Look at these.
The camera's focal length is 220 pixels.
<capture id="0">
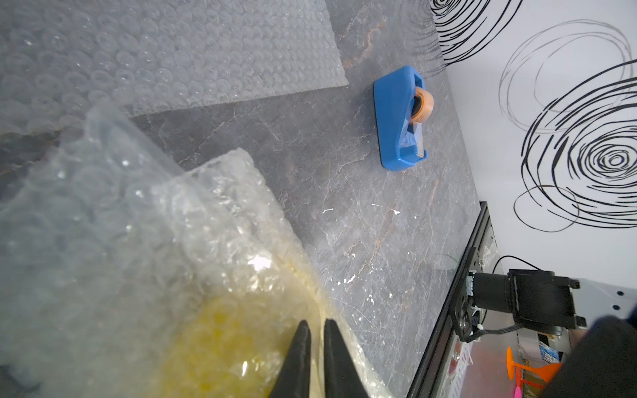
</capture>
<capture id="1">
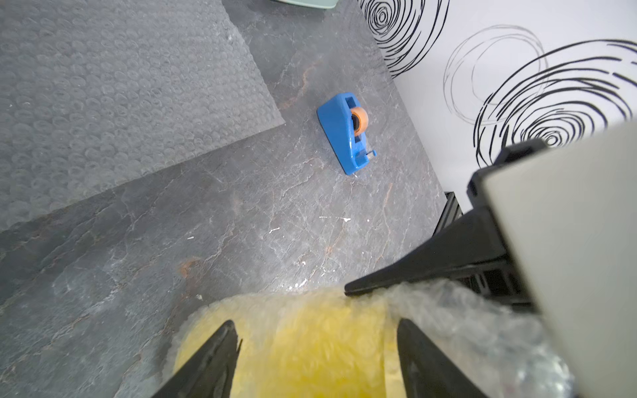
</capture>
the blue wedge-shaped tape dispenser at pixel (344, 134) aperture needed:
7 cm
